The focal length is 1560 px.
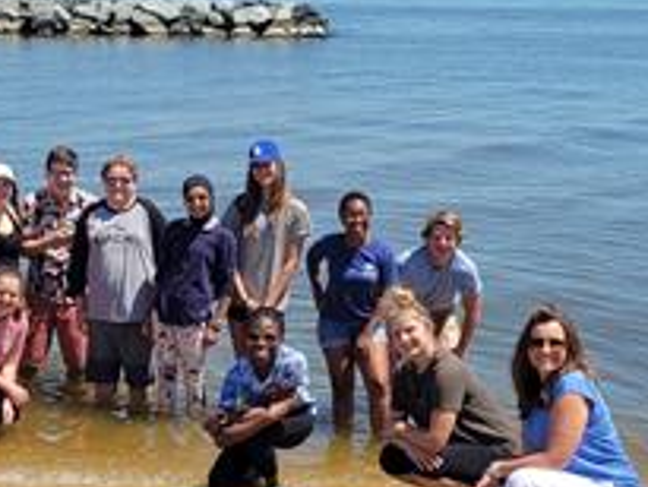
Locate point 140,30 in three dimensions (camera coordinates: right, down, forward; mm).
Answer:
(-6595, -7709, 56135)

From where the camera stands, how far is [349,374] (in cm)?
980

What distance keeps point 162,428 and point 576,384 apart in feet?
11.2

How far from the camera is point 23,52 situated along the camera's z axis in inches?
1785

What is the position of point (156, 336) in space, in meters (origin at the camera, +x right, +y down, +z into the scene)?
(-1.03, 0.58, 9.60)

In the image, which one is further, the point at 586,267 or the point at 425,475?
the point at 586,267

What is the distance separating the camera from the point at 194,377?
9.64m

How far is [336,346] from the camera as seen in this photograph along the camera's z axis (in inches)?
377

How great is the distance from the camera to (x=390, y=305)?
312 inches

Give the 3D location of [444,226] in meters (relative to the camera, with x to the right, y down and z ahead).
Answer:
(0.67, -0.10, 9.07)

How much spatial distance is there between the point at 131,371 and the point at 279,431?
1884mm

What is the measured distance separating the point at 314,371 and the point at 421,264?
2470 mm

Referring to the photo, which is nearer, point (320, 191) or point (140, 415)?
point (140, 415)

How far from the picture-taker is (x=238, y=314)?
9580mm

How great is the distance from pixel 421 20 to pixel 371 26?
10.5m

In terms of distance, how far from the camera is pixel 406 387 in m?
7.89

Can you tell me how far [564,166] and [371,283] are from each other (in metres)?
15.1

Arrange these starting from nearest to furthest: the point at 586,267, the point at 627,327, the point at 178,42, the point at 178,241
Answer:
the point at 178,241 < the point at 627,327 < the point at 586,267 < the point at 178,42

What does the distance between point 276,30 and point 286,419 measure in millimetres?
51535

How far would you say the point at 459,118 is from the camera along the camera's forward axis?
99.4 ft

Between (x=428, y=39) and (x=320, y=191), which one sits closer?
(x=320, y=191)

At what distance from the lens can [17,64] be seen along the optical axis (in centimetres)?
4031

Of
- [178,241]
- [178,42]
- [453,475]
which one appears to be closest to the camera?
[453,475]
